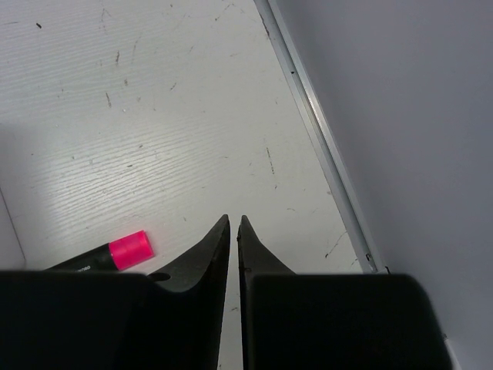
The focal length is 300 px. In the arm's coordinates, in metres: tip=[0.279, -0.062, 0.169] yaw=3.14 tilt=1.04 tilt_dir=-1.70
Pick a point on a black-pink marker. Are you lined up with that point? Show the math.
Black-pink marker: pixel (119, 254)
Spot straight below the gripper: (206, 227)
Offset right in the image: about -0.078 m
Offset up in the image: about -0.025 m
Image right, in the arm's axes = (cos(yaw), sin(yaw)) = (cos(3.14), sin(3.14)) = (-1.000, 0.002)
Image up, in the arm's axes = (-sin(yaw), cos(yaw)) = (-0.002, -1.000)
Move = offset right * image right + offset up * image up = -0.078 * (-1.000, 0.002) + (-0.025) * (-0.002, -1.000) = (0.078, 0.025) m
Goal = tip + move = (0.279, -0.062) + (0.078, 0.025) = (0.357, -0.037) m
Distance to move = sqrt(0.078^2 + 0.025^2) = 0.082 m
Lined up (within 0.02 m)? 0.082 >= 0.02, so no
